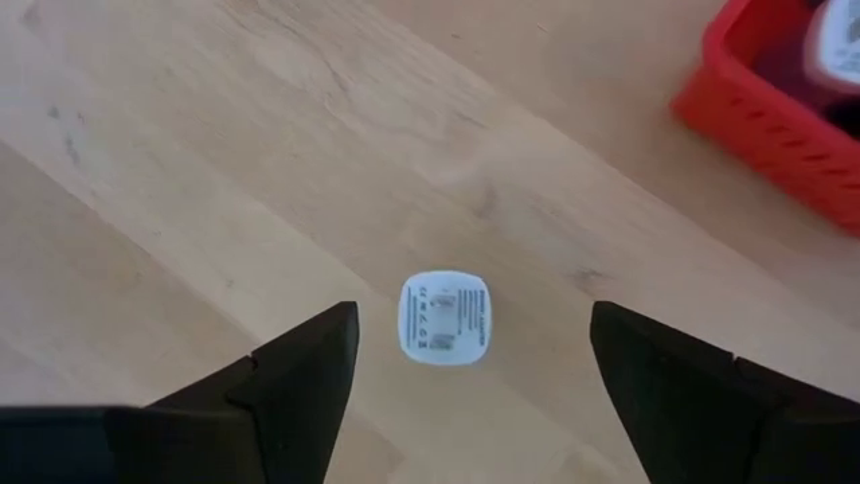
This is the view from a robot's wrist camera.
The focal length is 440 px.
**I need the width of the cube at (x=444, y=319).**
2.8 cm

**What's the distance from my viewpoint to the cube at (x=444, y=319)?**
13.1 cm

